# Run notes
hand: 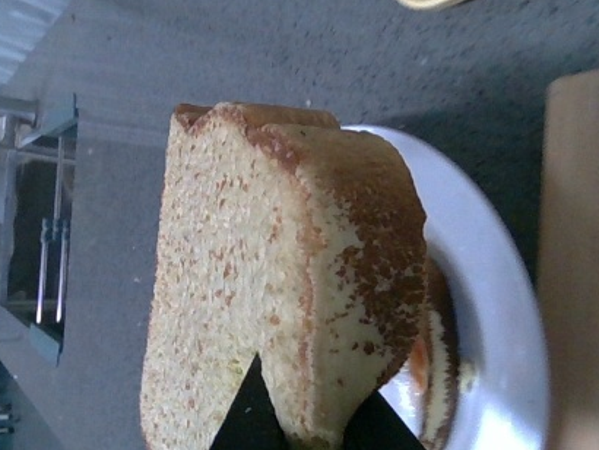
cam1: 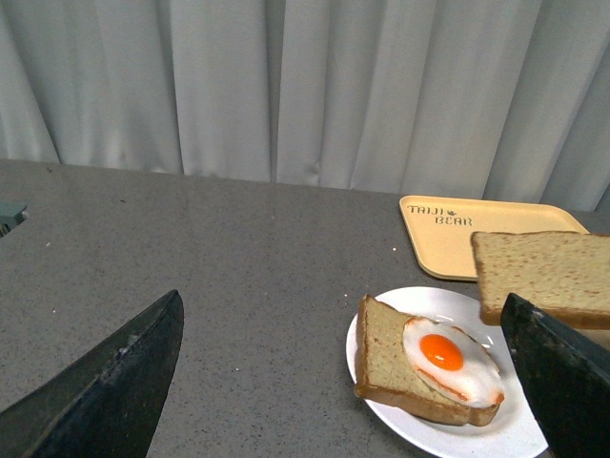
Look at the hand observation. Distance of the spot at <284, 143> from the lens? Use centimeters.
about 8.9 cm
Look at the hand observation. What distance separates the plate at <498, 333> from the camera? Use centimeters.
about 20.1 cm
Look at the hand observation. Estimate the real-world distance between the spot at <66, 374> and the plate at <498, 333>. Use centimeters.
about 69.4 cm
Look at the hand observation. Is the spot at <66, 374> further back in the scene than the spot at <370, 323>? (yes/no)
yes
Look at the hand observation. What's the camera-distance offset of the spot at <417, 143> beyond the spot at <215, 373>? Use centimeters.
about 10.5 cm
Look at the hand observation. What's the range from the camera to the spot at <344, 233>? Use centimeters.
about 7.6 cm
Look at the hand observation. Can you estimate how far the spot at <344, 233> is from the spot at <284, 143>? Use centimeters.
about 2.0 cm
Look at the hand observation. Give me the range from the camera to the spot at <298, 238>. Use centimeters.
about 7.8 cm
